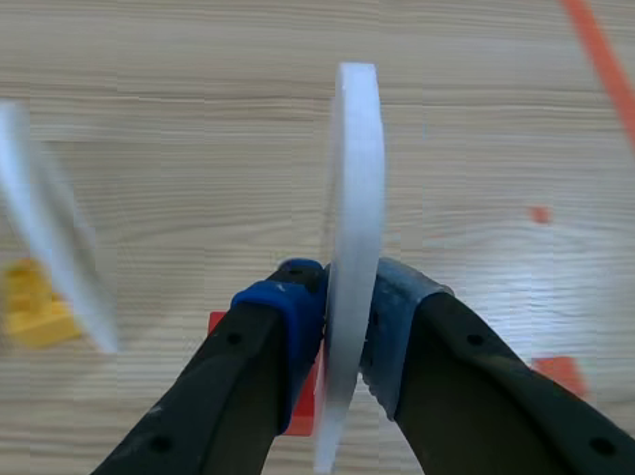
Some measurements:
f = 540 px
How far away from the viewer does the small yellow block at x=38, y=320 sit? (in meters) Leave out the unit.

0.212

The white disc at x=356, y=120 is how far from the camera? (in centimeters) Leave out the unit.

10.7

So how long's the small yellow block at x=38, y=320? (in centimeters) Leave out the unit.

3.5

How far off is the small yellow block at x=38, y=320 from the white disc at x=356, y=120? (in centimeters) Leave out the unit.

16.4

